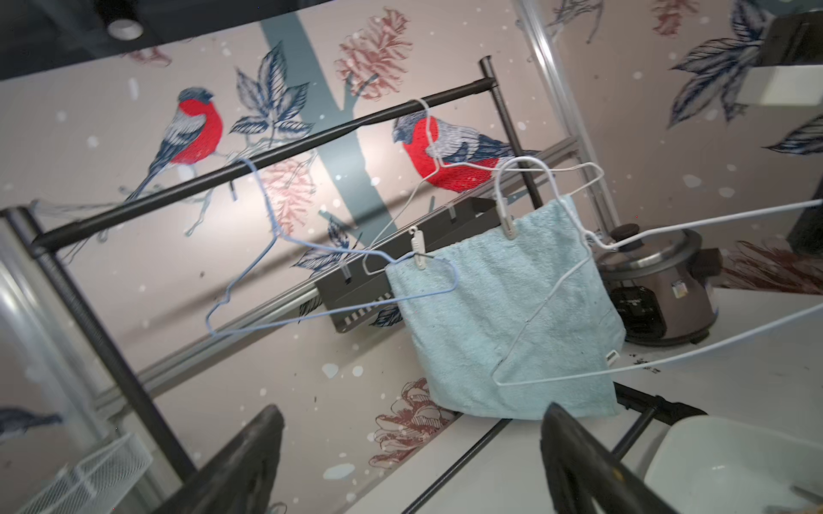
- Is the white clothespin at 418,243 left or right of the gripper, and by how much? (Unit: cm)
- Right by 1.4 cm
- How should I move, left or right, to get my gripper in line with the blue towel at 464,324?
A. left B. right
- B
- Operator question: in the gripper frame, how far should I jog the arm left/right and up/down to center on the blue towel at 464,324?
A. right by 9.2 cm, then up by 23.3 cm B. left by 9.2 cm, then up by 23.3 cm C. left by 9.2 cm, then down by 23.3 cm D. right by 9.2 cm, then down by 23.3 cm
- D
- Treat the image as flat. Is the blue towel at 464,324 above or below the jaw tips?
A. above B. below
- A
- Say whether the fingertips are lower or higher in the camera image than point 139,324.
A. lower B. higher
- A
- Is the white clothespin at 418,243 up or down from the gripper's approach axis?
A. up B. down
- B
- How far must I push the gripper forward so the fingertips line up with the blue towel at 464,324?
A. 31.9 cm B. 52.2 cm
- A
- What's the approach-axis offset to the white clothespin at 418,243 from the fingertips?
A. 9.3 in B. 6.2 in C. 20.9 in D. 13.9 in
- D
